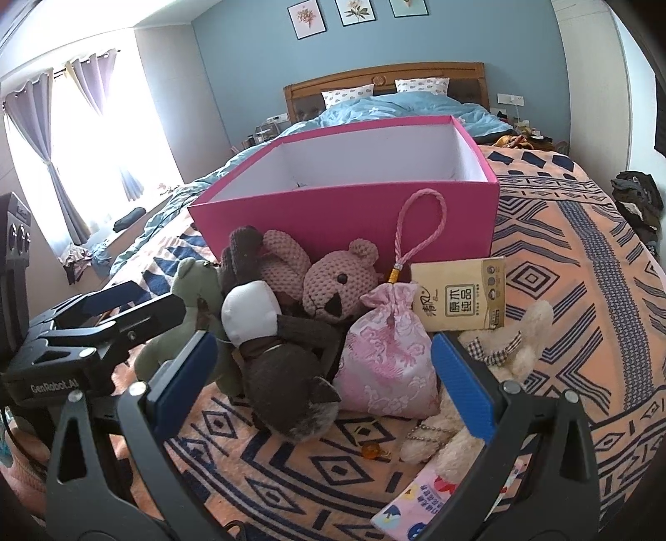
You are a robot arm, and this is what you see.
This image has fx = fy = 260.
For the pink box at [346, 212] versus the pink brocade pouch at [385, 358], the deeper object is the pink box.
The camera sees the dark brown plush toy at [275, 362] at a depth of 14.8 cm.
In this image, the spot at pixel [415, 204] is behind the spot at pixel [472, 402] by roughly 9.7 cm.
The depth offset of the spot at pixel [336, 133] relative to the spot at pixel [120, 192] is -143.6 cm.
